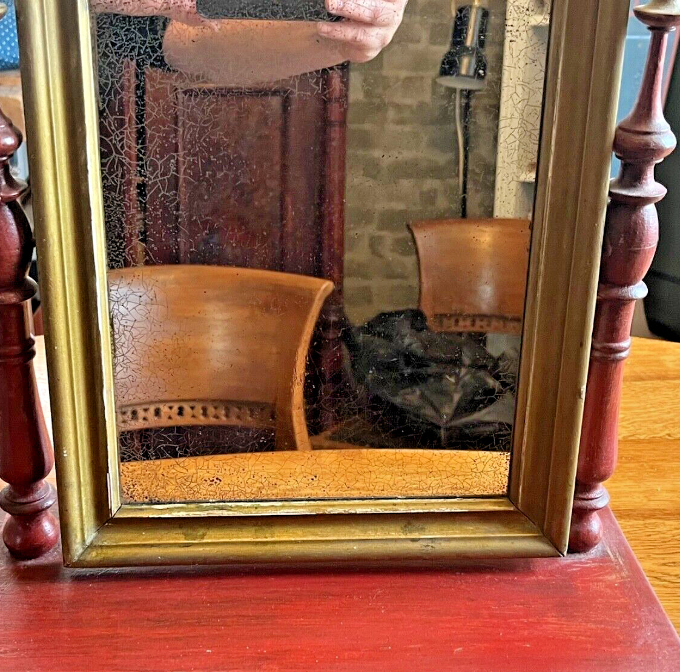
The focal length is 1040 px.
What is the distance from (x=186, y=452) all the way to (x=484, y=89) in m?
0.35

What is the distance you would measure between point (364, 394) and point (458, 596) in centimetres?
18

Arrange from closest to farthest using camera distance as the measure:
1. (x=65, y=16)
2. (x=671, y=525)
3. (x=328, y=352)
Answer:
(x=65, y=16), (x=328, y=352), (x=671, y=525)

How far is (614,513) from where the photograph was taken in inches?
42.2

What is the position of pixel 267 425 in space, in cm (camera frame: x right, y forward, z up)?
(-6, 81, -7)

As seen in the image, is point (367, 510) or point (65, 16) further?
point (367, 510)

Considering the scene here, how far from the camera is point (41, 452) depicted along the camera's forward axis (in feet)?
2.67

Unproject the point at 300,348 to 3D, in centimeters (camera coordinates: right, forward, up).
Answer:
(-3, 78, -1)

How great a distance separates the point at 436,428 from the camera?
81 cm

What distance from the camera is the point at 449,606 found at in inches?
31.7

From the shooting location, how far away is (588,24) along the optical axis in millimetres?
683

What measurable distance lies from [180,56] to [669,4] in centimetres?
33

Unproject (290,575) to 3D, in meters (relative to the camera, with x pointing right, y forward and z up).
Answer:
(-0.04, 0.83, -0.19)

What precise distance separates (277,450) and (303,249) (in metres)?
0.17

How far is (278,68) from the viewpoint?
0.70m

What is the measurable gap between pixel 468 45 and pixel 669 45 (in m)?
2.19

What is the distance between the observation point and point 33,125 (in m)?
0.68

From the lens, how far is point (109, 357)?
2.50 feet

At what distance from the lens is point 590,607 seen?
0.82 m

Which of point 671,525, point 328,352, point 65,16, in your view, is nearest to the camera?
point 65,16

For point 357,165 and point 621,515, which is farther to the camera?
point 621,515

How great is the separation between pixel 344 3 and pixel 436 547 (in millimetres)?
418
